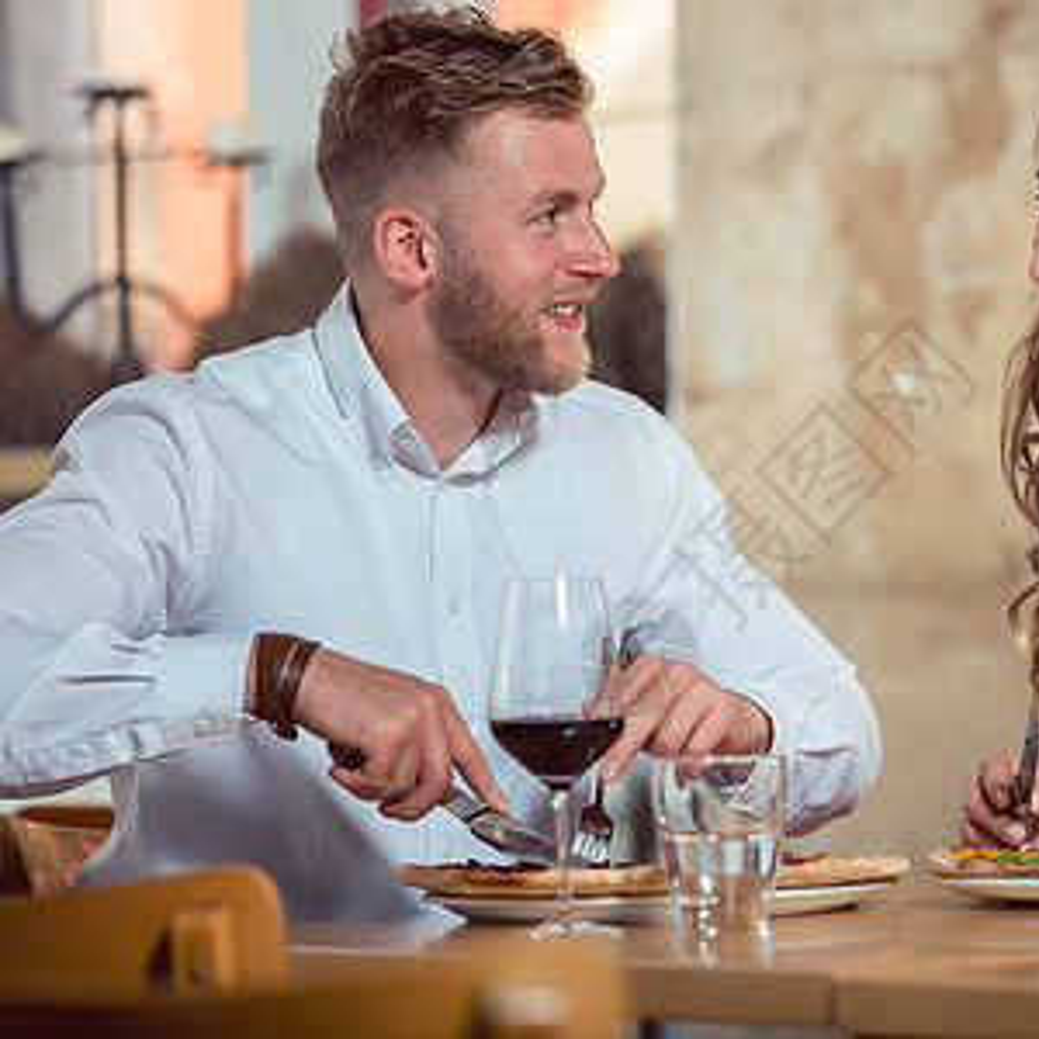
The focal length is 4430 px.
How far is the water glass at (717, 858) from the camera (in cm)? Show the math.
Edges: (715, 756), (715, 939)
Real span ≈ 10.8 cm
Span in the image = 939 - 756 = 183 px
Distance = focal length · real span / span in the image = 4430 · 10.8 / 183 = 261.4 cm
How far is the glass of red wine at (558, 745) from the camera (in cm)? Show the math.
Edges: (556, 575), (556, 935)
Real span ≈ 21.4 cm
Span in the image = 935 - 575 = 360 px
Distance = focal length · real span / span in the image = 4430 · 21.4 / 360 = 263.3 cm
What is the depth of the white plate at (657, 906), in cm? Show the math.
Edges: (448, 912), (872, 898)
Real span ≈ 25.9 cm
Span in the image = √((872 - 448)² + (912 - 898)²) = 424 px
Distance = focal length · real span / span in the image = 4430 · 25.9 / 424 = 270.6 cm
